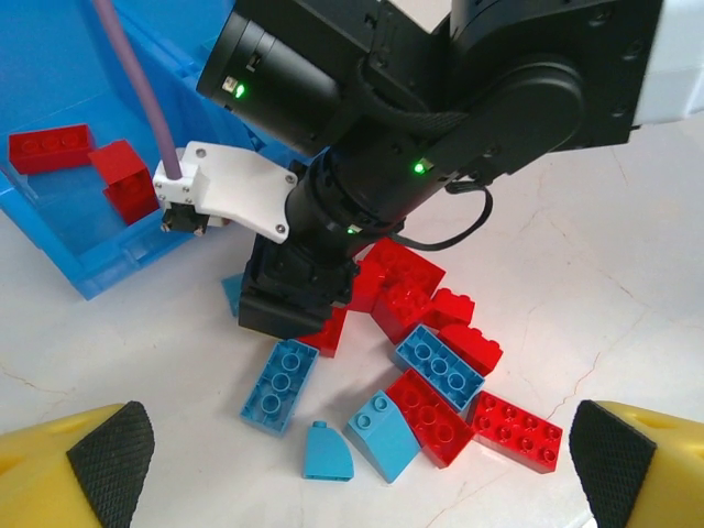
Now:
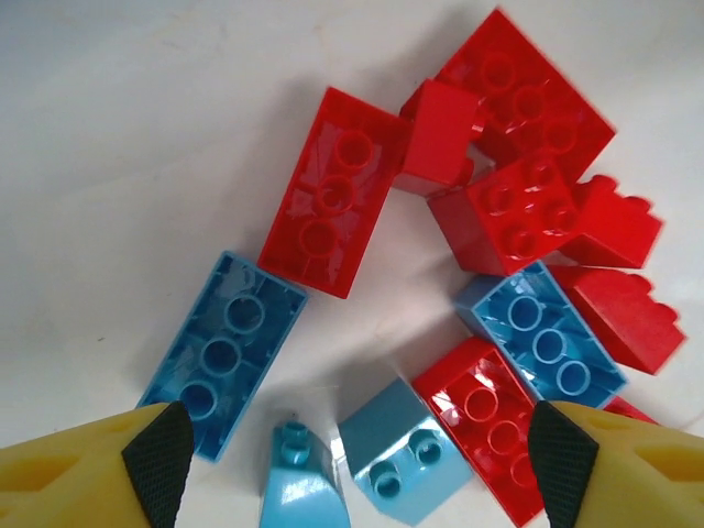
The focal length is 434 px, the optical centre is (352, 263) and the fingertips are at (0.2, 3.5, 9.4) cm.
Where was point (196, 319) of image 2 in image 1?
[269, 366]
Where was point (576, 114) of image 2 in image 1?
[427, 267]
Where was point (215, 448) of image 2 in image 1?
[280, 425]
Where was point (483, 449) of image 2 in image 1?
[418, 422]
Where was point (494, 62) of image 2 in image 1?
[387, 253]
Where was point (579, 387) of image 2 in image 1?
[460, 385]
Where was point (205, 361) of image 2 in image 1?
[273, 384]
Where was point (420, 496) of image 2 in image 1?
[381, 426]
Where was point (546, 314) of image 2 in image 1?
[434, 351]
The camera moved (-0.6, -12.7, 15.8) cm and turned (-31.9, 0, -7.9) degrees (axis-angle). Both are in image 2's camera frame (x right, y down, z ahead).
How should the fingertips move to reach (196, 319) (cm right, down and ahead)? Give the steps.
Match in image 1: (269, 366)
Lens distortion: small
Corrected for the turn = (269, 366) rotated by (31.9, 0, 7.9) degrees = (270, 105)
Parallax in y = 105 - 319 = -214 px
Pixels from centre = 105 - 263 = -158 px
Depth = (focal length · move down - pixels from centre · move ahead) / parallax = (434 · (-12.7) - (-158) · 15.8) / (-214) = (-5511.8 - (-2496.4)) / (-214) = -3015.4 / (-214) = 14.1 cm
Right of the camera = (x - centre x) · depth / focal length = (196 - 352) · 14.1 / 434 = -5.1 cm
Down from the camera = (y - centre y) · depth / focal length = (319 - 263) · 14.1 / 434 = 1.8 cm
From the fingertips = (right, down, depth) - fingertips = (-5.1, 1.8, 14.1) - (0.2, 3.5, 9.4) = (-5.3, -1.7, 4.7) cm
Between the fingers? no
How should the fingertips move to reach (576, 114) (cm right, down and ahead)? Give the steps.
Match in image 1: (427, 267)
Lens distortion: small
Corrected for the turn = (427, 267) rotated by (31.9, 0, 7.9) degrees = (457, 13)
Parallax in x = 457 - 576 = -119 px
Pixels from centre = 457 - 352 = 105 px
Depth = (focal length · move right - pixels from centre · move ahead) / parallax = (434 · (-0.6) - 105 · 15.8) / (-119) = (-260.4 - 1659) / (-119) = -1919.4 / (-119) = 16.1 cm
Right of the camera = (x - centre x) · depth / focal length = (576 - 352) · 16.1 / 434 = 8.3 cm
Down from the camera = (y - centre y) · depth / focal length = (114 - 263) · 16.1 / 434 = -5.5 cm
From the fingertips = (right, down, depth) - fingertips = (8.3, -5.5, 16.1) - (0.2, 3.5, 9.4) = (8.1, -9.0, 6.7) cm
Between the fingers? no
